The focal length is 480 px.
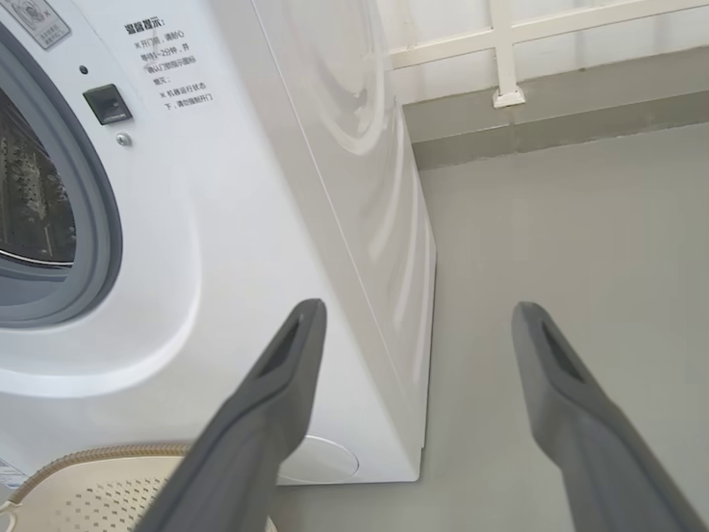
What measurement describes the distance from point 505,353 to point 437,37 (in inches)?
29.36

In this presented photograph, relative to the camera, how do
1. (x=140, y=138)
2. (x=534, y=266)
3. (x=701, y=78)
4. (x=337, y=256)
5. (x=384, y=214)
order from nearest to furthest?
(x=140, y=138) < (x=337, y=256) < (x=384, y=214) < (x=534, y=266) < (x=701, y=78)

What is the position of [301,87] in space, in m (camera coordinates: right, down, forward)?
(-0.035, -0.120, 0.320)

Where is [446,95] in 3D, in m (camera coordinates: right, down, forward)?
(0.226, -0.412, 1.123)

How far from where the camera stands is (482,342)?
643 mm

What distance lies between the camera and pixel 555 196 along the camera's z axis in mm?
848

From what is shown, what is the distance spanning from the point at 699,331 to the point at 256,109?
1.878 ft

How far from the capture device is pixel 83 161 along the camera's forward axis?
0.33 metres

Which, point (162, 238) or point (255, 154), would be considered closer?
point (255, 154)

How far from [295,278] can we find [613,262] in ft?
1.78

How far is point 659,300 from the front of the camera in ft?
1.95

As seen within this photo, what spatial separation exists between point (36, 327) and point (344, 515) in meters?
0.35

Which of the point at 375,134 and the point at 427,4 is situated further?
the point at 427,4

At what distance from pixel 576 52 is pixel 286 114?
1.04m

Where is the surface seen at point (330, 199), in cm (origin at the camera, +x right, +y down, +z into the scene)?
(-1.7, -4.8, 35.1)

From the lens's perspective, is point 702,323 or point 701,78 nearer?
point 702,323

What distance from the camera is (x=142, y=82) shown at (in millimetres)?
262

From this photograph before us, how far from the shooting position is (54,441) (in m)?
0.56

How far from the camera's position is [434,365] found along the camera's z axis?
63.9 centimetres

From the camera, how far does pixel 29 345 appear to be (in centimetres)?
47.7

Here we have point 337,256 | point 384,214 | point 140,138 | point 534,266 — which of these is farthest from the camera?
point 534,266

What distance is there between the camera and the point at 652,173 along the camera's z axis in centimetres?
80.7

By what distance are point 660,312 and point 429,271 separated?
320 mm
